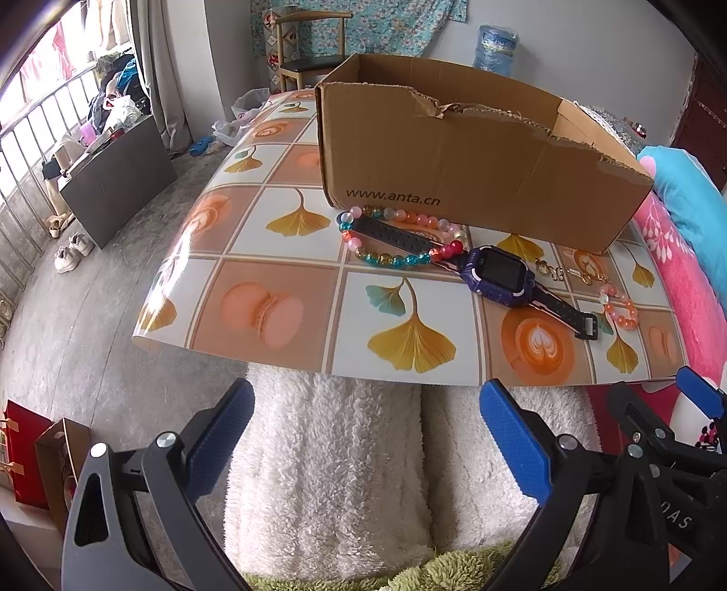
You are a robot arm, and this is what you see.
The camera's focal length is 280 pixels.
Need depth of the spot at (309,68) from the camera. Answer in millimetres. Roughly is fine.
Around 860 mm.
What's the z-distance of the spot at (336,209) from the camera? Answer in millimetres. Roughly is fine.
Around 226 mm.
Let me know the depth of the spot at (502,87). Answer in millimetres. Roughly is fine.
Around 247 mm.
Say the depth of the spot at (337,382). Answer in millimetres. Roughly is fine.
Around 162 mm.
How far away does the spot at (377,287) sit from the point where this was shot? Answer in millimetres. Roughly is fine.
Around 185 mm.
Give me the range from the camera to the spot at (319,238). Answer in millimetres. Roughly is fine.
Around 208 mm.
